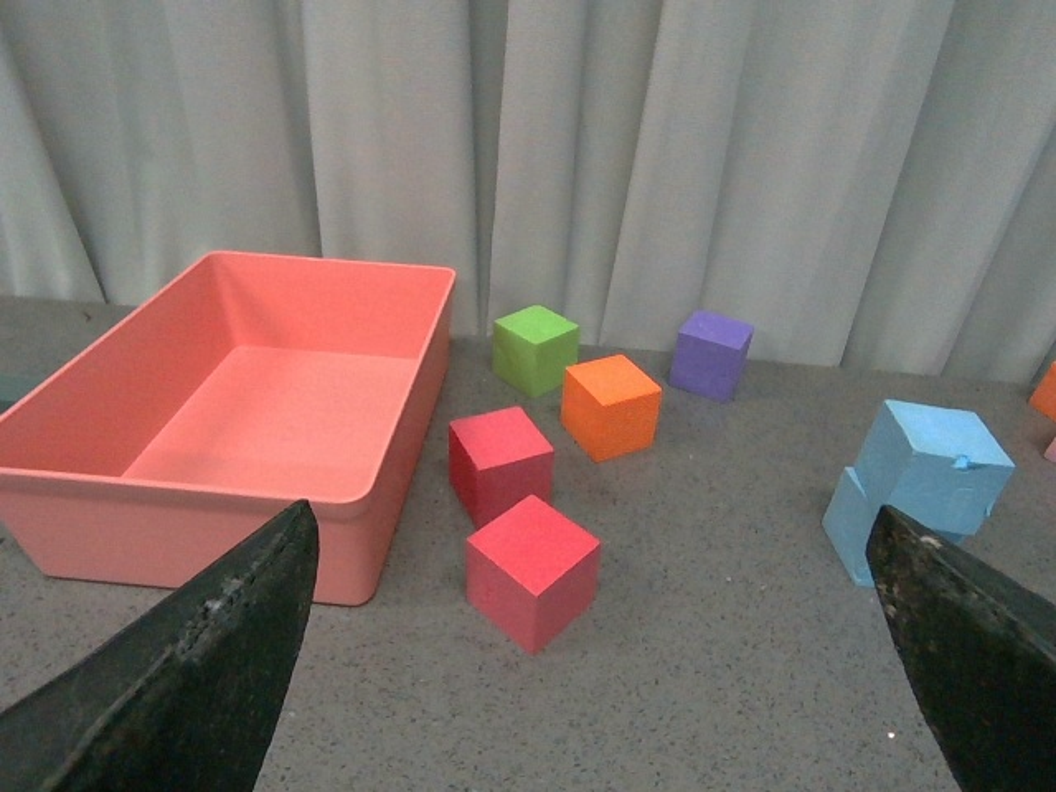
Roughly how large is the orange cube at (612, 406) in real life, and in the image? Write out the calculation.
True size ≈ 9.2 cm
Edges: (561, 418), (661, 396)
Size in the image = √((661 - 561)² + (418 - 396)²) = 102 px
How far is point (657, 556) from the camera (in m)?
0.472
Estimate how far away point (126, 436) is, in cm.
51.2
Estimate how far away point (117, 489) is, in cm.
36.4
